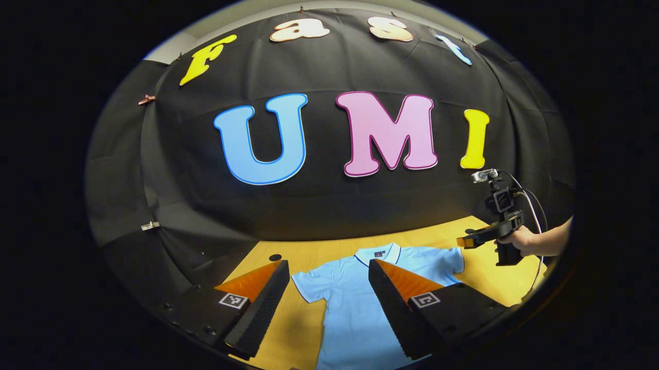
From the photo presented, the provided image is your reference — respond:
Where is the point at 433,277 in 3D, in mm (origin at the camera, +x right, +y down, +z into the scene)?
(292, 294, 349)

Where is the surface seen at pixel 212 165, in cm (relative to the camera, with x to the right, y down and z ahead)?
(-43.6, -9.7, 48.1)

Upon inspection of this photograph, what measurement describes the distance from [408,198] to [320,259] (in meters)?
0.41

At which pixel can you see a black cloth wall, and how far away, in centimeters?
(329, 205), 57.9 centimeters

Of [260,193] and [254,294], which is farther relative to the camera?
[260,193]

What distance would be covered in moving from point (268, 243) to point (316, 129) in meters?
0.58

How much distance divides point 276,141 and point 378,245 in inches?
21.78

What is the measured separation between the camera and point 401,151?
1.646 ft

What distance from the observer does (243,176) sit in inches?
19.75

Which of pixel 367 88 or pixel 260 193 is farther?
pixel 260 193

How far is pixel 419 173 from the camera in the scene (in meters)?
0.54

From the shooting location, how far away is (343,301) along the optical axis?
0.33 m

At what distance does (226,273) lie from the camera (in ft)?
1.91

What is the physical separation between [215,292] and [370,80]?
24.93 inches

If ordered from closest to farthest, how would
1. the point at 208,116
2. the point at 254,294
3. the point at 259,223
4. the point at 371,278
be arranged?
the point at 254,294
the point at 371,278
the point at 208,116
the point at 259,223

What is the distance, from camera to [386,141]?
1.608ft

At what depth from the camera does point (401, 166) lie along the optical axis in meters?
0.52

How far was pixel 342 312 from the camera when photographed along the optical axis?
290 mm
